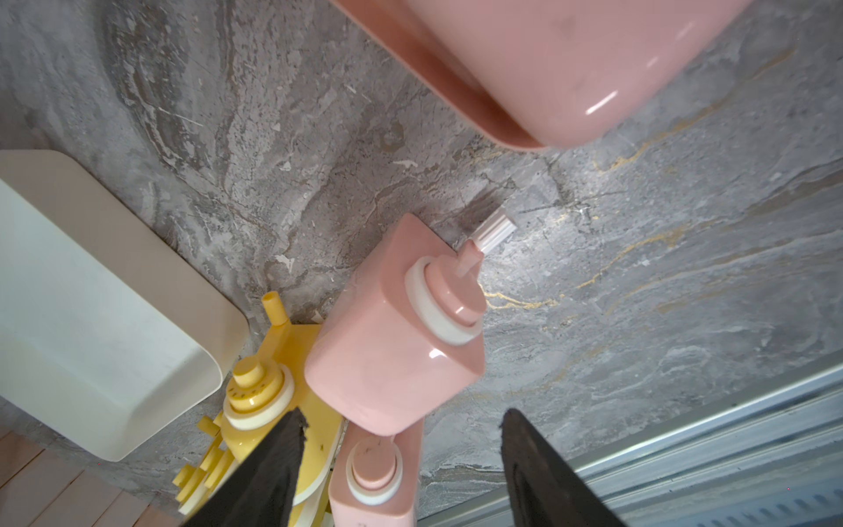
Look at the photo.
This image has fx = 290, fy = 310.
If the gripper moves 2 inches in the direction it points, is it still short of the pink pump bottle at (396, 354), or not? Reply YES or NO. NO
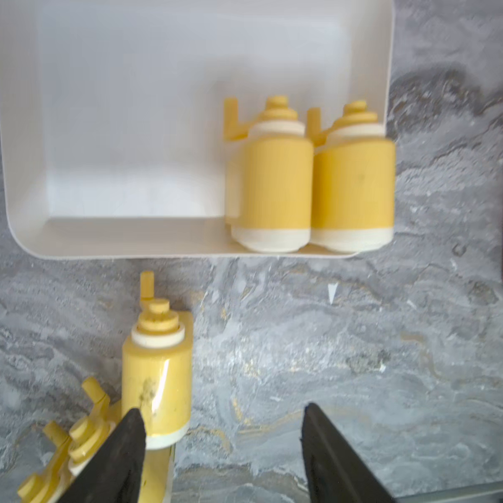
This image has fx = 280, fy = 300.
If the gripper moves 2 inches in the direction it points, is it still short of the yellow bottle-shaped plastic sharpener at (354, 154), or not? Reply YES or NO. YES
